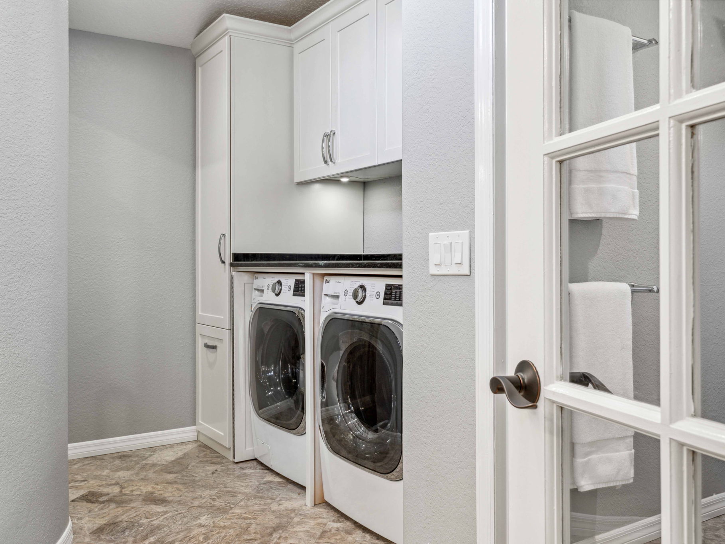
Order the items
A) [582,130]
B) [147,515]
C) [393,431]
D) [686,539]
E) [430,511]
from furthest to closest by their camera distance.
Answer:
[147,515] → [393,431] → [430,511] → [582,130] → [686,539]

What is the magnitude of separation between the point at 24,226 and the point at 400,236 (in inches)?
74.3

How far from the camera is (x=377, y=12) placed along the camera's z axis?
2515 millimetres

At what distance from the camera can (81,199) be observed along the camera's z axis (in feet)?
10.0

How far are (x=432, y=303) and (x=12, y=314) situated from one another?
3.78 ft

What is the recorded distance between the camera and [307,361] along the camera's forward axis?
2.29 meters

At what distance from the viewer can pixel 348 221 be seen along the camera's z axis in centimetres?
332

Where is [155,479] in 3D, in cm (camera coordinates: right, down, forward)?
(-101, 102, 266)

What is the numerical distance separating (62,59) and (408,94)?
1.25 m

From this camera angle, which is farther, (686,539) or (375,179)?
(375,179)

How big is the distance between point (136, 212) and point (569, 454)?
2.94 meters

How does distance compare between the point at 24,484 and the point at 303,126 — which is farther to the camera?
the point at 303,126

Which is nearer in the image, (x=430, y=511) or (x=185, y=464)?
(x=430, y=511)

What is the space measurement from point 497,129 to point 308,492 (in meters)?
1.81

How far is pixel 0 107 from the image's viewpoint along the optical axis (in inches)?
56.8

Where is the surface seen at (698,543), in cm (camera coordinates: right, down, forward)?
(40, 32, 64)

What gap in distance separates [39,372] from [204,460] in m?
1.47

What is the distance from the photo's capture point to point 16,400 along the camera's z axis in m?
1.52

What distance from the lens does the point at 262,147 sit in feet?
9.95

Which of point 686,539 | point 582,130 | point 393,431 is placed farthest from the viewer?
point 393,431

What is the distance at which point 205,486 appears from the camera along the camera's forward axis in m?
2.56

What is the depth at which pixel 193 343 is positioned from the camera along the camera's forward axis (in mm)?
3369

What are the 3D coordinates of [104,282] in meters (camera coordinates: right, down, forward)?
(-1.48, 0.06, 3.12)
